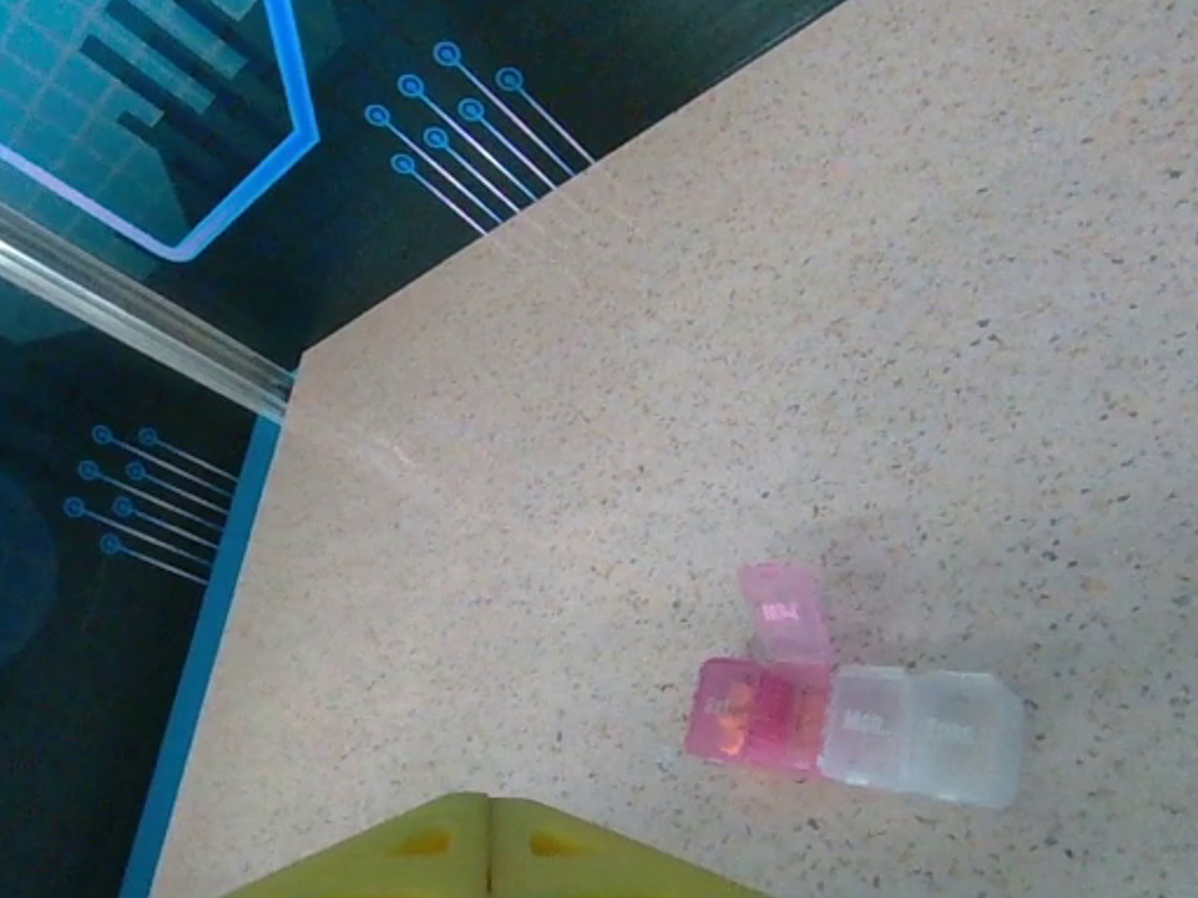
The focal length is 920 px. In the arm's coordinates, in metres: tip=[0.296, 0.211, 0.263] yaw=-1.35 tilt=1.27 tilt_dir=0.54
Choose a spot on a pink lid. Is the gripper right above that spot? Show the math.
Pink lid: pixel (785, 597)
Going straight down, the gripper lands: below the picture
Error right in the picture ≈ -0.057 m
Error up in the picture ≈ 0.150 m
Picture right, in the arm's axes = (cos(yaw), sin(yaw)) = (cos(-1.35), sin(-1.35)) = (0.219, -0.976)
Picture up, in the arm's axes = (-sin(yaw), cos(yaw)) = (0.976, 0.219)
Move = error right × picture right + error up × picture up = -0.057 × (0.219, -0.976) + 0.150 × (0.976, 0.219) = (0.134, 0.088) m
Goal = tip + move = (0.296, 0.211) + (0.134, 0.088) = (0.430, 0.299) m
Distance to move = √(0.134² + 0.088²) = 0.160 m
Lined up (within 0.02 m)? 0.160 ≥ 0.02, so no
